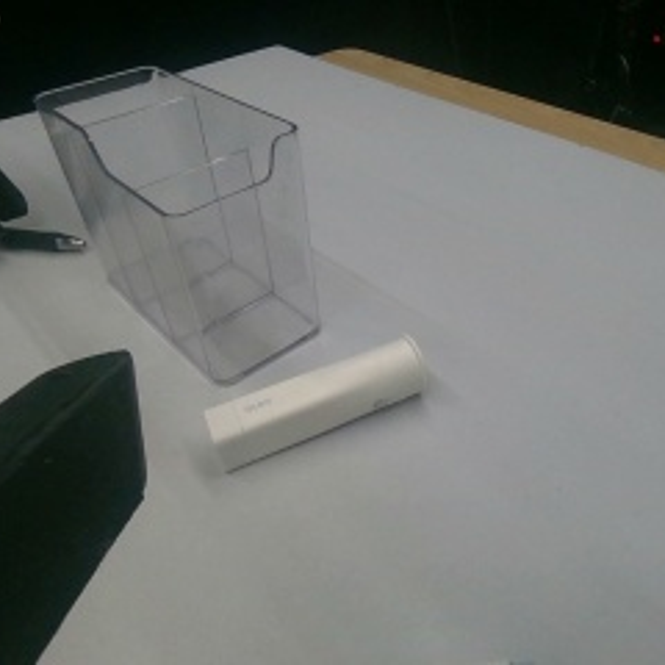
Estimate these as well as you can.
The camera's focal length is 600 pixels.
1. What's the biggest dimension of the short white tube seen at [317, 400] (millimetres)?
Approx. 92 mm.
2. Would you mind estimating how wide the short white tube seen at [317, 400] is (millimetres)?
Approx. 24 mm.
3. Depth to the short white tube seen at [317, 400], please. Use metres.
Approx. 0.235 m.
